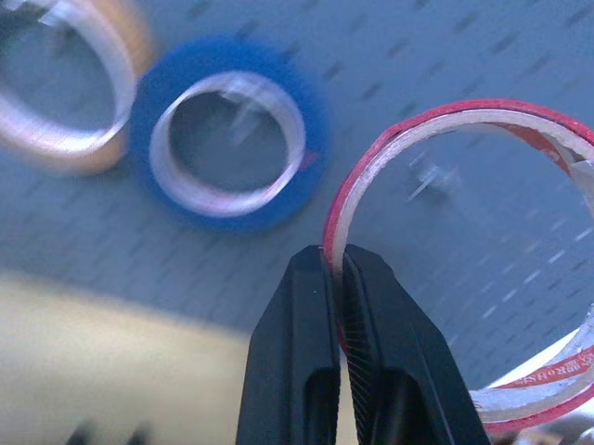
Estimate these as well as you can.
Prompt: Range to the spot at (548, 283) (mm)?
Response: Around 288 mm.

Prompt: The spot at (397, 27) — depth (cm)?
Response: Around 17.8 cm.

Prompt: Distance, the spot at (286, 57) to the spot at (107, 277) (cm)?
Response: Around 21.5 cm.

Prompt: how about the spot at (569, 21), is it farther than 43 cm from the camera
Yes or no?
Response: No.

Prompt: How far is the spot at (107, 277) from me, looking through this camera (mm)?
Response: Around 284 mm.

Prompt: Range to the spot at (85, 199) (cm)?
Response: Around 23.5 cm.

